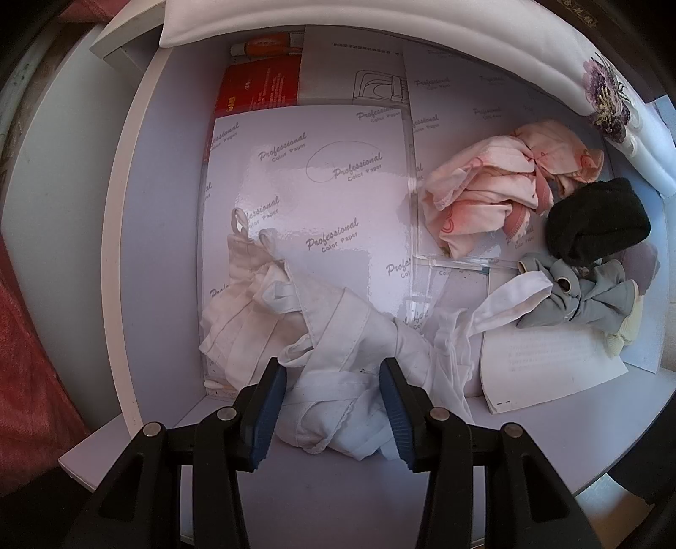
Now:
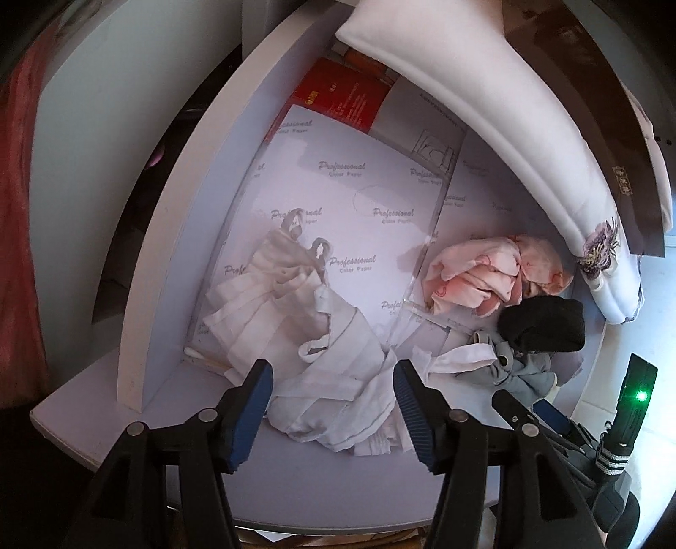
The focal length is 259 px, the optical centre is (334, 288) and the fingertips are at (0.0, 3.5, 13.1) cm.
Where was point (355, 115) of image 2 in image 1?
[277, 96]
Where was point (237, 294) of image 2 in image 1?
[218, 313]
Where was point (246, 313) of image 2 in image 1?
[232, 330]
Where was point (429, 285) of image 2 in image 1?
[434, 227]
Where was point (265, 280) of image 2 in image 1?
[241, 291]
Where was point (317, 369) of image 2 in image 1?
[309, 372]
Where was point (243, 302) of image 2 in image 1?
[226, 320]
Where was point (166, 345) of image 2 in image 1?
[182, 381]
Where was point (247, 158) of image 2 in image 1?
[192, 186]
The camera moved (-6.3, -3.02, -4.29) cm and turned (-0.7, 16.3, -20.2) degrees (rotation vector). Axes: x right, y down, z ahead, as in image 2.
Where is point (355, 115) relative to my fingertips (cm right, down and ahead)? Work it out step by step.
In image 1: (277, 96)
Lens distortion: significant, but it mostly cancels in the depth
Without the rotation = (277, 96) rotated by (0.7, -16.3, 20.2) degrees = (273, 56)
Parallax in x = 273 - 355 = -82 px
Pixels from centre = 273 - 334 = -61 px
Depth = (focal length * move right - pixels from centre * move ahead) / parallax = (259 * (-6.3) - (-61) * (-4.29)) / (-82) = (-1631.7 - 261.69) / (-82) = -1893.39 / (-82) = 23.1 cm
Right of the camera ≈ 2.2 cm
Down from the camera ≈ -18.5 cm
From the fingertips = (right, down, depth) - fingertips = (2.2, -18.5, 23.1) - (0.0, 3.5, 13.1) = (2.2, -22.0, 10.0) cm
If I closed now, would that point be between the fingertips? no
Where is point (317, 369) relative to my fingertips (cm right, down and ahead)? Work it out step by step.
In image 1: (309, 372)
Lens distortion: small
Without the rotation = (309, 372) rotated by (0.7, -16.3, 20.2) degrees = (202, 347)
Parallax in x = 202 - 317 = -115 px
Pixels from centre = 202 - 334 = -132 px
Depth = (focal length * move right - pixels from centre * move ahead) / parallax = (259 * (-6.3) - (-132) * (-4.29)) / (-115) = (-1631.7 - 566.28) / (-115) = -2197.98 / (-115) = 19.1 cm
Right of the camera ≈ -1.3 cm
Down from the camera ≈ 6.2 cm
From the fingertips = (right, down, depth) - fingertips = (-1.3, 6.2, 19.1) - (0.0, 3.5, 13.1) = (-1.3, 2.7, 6.0) cm
If I closed now, would that point be between the fingertips? no
